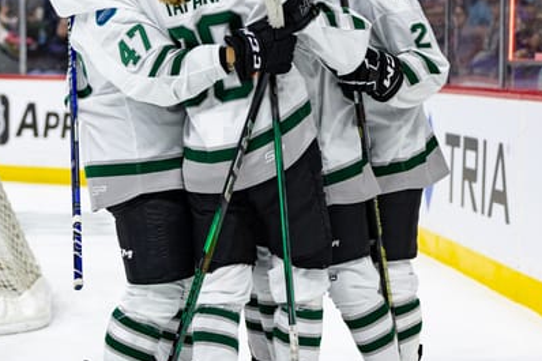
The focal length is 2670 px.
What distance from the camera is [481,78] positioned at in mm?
12153

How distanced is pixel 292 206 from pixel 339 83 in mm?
448

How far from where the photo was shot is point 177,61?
17.4ft

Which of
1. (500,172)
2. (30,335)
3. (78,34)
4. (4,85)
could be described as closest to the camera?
(78,34)

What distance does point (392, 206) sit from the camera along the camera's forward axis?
6240mm

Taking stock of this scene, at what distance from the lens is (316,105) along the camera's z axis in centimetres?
592

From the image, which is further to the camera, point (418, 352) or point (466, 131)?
point (466, 131)

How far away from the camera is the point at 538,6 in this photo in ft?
36.2

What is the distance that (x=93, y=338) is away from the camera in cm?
840

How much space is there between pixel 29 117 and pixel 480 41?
256 inches

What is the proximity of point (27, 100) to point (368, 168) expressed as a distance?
1253 cm

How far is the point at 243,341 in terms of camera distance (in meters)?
8.21

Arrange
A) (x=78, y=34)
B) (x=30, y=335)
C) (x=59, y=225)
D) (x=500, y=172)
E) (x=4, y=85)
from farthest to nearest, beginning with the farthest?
(x=4, y=85) > (x=59, y=225) > (x=500, y=172) > (x=30, y=335) > (x=78, y=34)

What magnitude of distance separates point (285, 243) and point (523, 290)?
4.31 meters

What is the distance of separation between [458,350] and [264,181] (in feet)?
9.14

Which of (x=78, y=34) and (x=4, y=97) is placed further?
(x=4, y=97)

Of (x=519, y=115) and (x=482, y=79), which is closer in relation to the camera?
(x=519, y=115)

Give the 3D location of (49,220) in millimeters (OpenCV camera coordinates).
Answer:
(-1212, 217, 14593)

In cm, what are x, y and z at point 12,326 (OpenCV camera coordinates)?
(-82, 47, 851)

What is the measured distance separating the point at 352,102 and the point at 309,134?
0.38 m

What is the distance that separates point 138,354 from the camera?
5759 mm

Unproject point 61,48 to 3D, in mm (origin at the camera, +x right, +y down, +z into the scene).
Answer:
(-1444, -913, 18406)

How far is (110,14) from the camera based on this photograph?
5449 mm
